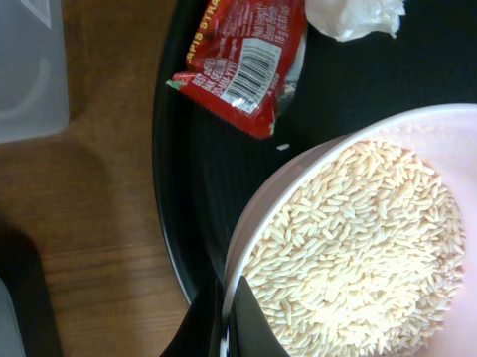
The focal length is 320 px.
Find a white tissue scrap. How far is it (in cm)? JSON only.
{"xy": [345, 19], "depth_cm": 12.7}
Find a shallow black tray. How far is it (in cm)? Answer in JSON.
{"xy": [464, 55], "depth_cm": 16.8}
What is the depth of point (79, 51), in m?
0.15
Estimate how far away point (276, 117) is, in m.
0.15
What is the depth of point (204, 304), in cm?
7.3
